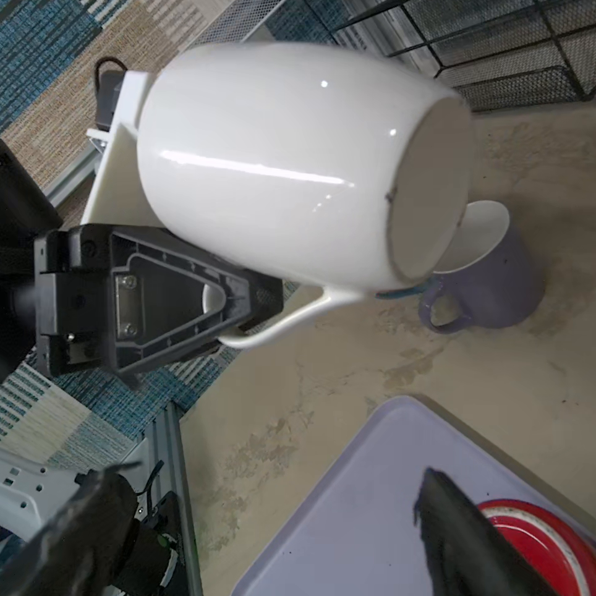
<question>Suppose the lavender mug at pixel 487,273 stays put and the white mug at pixel 305,147 is blown toward it. Would the white mug at pixel 305,147 drift to the right in the photo?
A: yes B: no</question>
<answer>A: yes</answer>
<question>A shout from the camera bounces off each object. Which of the white mug at pixel 305,147 or the lavender mug at pixel 487,273 sends its echo back slower?
A: the lavender mug B: the white mug</question>
<answer>A: the lavender mug</answer>
<question>Would moving the lavender mug at pixel 487,273 a bit to the left, as the camera sees it, bring it sideways closer to the white mug at pixel 305,147?
A: yes B: no</question>
<answer>A: yes</answer>
<question>If a sonar at the camera pinged, whose echo would come back first, the white mug at pixel 305,147 or the lavender mug at pixel 487,273?
A: the lavender mug B: the white mug</question>
<answer>B: the white mug</answer>
